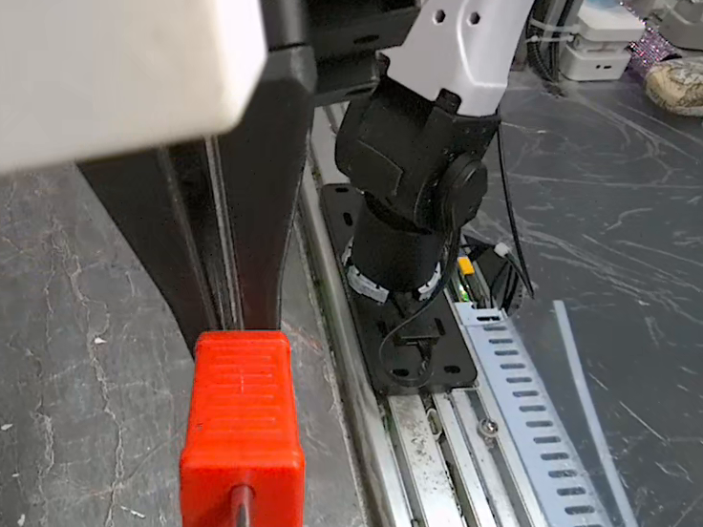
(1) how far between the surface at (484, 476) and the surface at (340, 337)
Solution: Roughly 12.5 cm
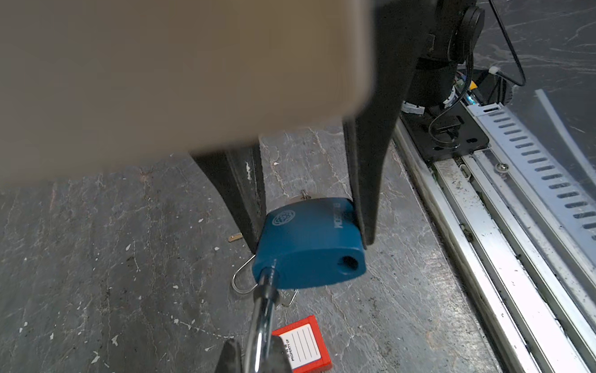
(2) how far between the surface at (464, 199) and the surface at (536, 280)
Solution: Roughly 8.7 cm
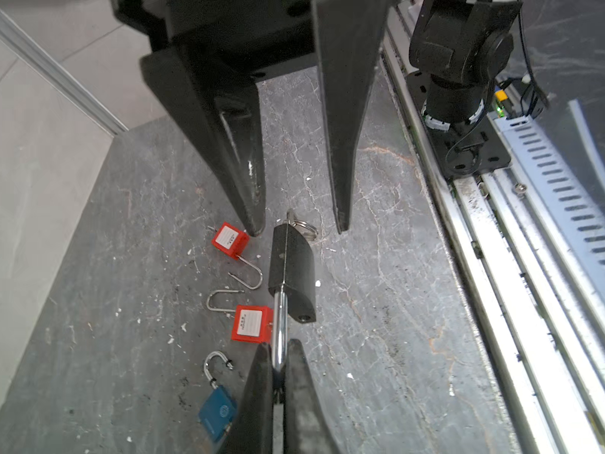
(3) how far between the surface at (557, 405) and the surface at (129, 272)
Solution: Roughly 55.7 cm
